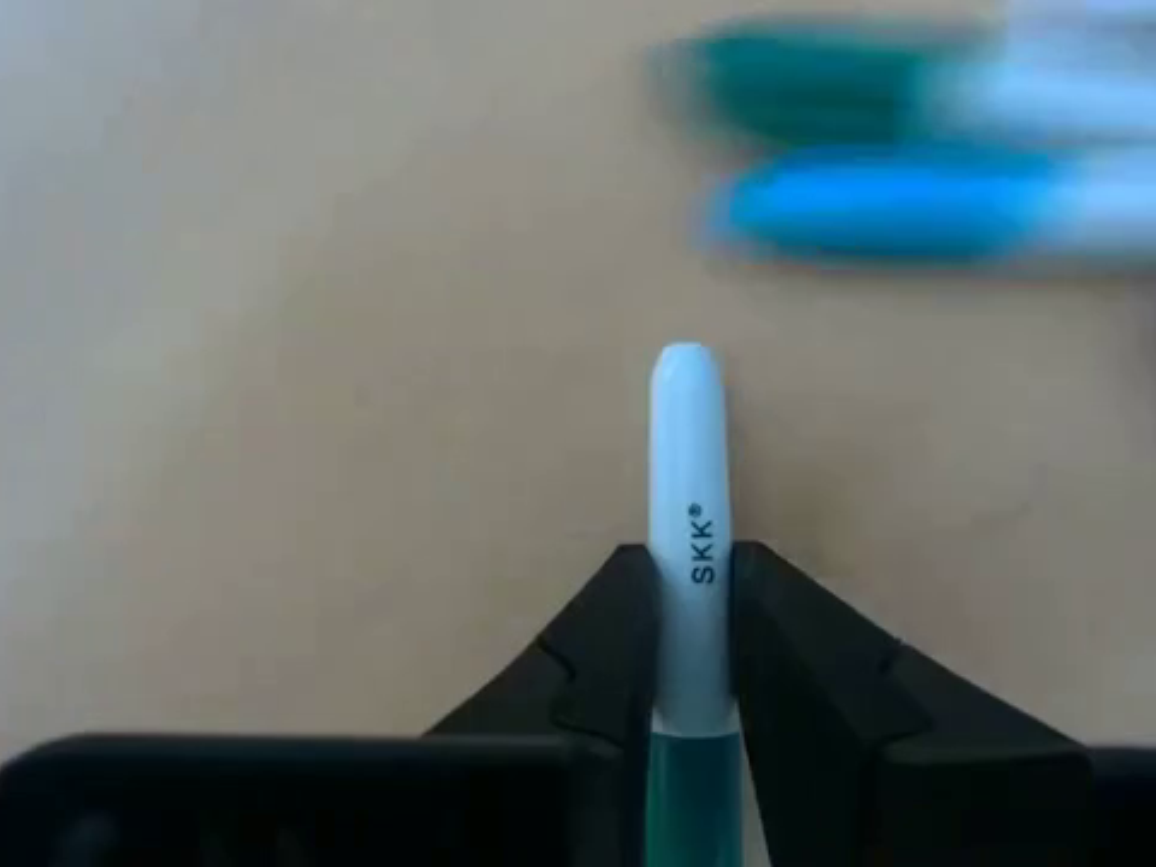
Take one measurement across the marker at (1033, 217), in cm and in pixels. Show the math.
True span: about 1.3 cm
Edges: (1033, 155), (1033, 258)
Span in the image = 258 - 155 = 103 px
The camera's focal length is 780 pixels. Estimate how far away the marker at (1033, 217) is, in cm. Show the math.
Distance = focal length * true span / span in the image = 780 * 1.3 / 103 = 9.8 cm
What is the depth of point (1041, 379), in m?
0.107
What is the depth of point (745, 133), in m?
0.111
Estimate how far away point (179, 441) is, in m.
0.129
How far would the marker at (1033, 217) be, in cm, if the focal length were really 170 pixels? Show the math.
Distance = focal length * true span / span in the image = 170 * 1.3 / 103 = 2.1 cm
